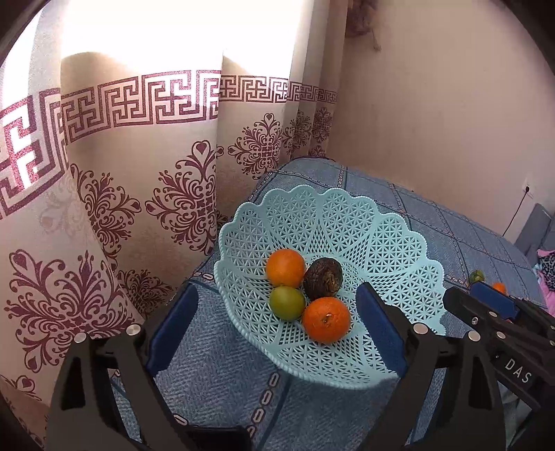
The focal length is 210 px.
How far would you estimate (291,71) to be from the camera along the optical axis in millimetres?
397

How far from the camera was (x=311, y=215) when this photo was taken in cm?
25.1

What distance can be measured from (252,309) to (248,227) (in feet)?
0.267

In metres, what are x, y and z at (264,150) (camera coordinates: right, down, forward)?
(-0.020, -0.146, 0.386)

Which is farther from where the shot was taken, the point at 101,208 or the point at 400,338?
the point at 101,208

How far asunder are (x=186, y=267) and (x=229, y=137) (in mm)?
242

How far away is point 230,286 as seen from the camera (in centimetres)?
15.0

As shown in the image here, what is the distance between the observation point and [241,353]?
0.145 meters

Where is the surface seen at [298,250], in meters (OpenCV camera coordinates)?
(0.026, 0.026, 0.237)

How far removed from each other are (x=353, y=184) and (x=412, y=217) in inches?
5.25

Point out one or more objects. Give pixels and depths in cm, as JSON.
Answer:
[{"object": "dark wrinkled fruit", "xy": [323, 279], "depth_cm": 17.9}, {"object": "patterned curtain", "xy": [139, 193], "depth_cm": 20.1}, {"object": "light blue lattice basket", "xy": [382, 239], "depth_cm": 23.3}, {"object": "green fruit", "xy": [288, 303], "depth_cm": 15.9}]

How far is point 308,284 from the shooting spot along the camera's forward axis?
0.183 meters

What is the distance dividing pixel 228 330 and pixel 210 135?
0.177m

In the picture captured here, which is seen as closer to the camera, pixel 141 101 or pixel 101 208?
pixel 141 101

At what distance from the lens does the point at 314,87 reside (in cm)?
52.0

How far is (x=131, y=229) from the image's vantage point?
0.750 ft

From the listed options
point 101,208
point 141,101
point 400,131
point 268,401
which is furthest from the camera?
point 400,131

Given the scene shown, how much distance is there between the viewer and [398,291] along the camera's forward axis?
19.2cm
